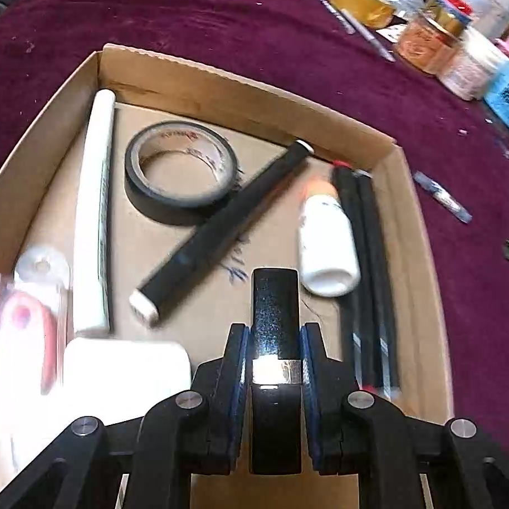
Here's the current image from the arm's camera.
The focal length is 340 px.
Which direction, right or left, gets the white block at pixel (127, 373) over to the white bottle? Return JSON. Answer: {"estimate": "right"}
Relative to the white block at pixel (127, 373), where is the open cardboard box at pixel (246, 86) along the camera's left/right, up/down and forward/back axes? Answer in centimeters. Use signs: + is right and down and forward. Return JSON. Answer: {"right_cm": 3.3, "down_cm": -13.3, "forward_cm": 7.9}
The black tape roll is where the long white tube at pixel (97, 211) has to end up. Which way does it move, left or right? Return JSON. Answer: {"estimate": "right"}
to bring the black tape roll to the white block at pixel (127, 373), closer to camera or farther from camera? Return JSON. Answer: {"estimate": "closer"}
